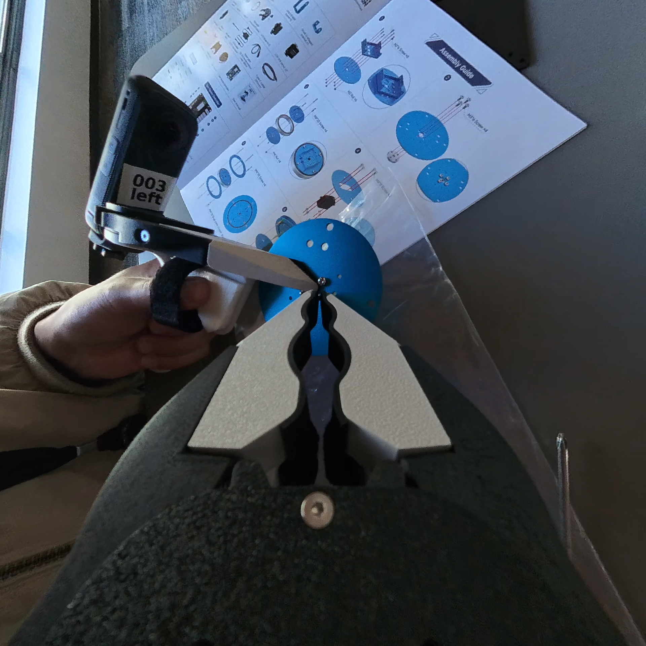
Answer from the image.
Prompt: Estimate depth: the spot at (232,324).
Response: Estimated at 0.171 metres.

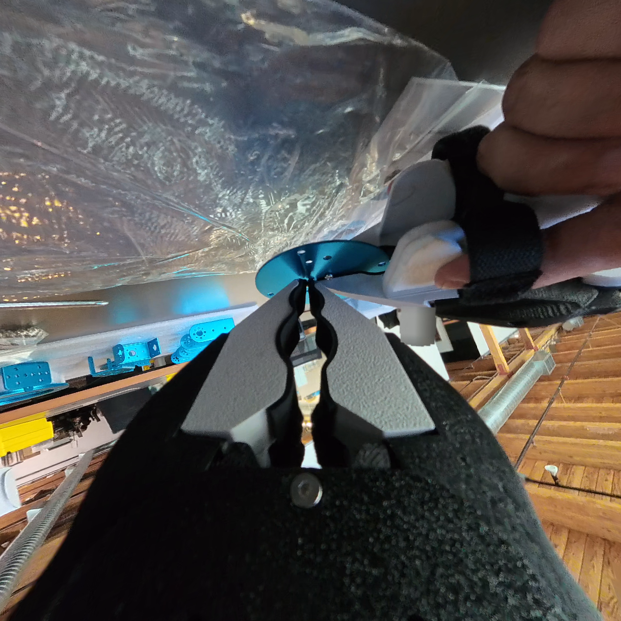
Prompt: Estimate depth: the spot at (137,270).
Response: Estimated at 0.167 metres.

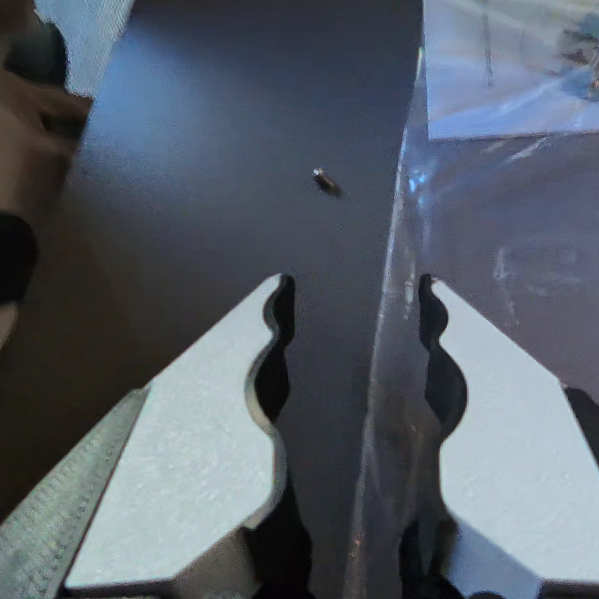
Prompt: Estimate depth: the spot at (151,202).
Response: Estimated at 0.198 metres.

